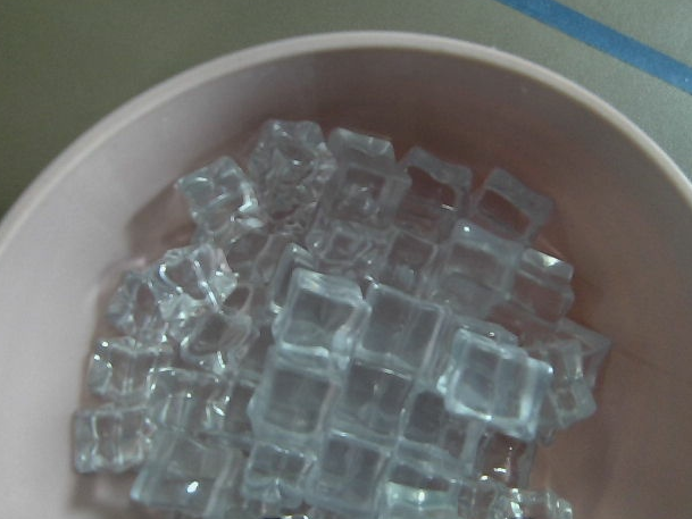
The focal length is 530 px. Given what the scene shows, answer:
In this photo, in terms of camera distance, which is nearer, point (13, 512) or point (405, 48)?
point (405, 48)

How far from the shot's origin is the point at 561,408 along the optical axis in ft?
0.536

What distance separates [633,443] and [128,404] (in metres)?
0.161

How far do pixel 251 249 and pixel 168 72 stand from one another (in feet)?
0.285

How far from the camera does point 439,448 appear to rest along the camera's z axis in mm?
163

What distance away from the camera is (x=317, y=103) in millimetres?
144

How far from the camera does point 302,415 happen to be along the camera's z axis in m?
0.162

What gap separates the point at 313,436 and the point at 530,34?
0.177 metres

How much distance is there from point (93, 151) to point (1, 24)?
12.8 cm

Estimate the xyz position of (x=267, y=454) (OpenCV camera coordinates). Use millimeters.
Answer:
(-24, 61, 163)

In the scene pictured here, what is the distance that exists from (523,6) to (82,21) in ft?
0.562

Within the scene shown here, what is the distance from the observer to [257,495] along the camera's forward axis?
166 millimetres

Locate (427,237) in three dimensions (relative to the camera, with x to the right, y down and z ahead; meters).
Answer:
(0.026, -0.007, 0.164)

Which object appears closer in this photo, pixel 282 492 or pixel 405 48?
pixel 405 48

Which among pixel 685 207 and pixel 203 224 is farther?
pixel 203 224

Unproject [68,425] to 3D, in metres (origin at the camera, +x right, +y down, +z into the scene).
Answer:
(-0.084, 0.050, 0.159)

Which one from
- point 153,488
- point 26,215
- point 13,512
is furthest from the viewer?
point 153,488

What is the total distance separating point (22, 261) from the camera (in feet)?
0.383

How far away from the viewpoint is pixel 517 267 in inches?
6.51

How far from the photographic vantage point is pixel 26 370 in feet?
0.449

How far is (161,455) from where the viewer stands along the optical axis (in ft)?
0.537

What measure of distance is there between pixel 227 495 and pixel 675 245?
0.491 feet

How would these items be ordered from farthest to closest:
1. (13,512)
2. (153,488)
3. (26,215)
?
(153,488), (13,512), (26,215)
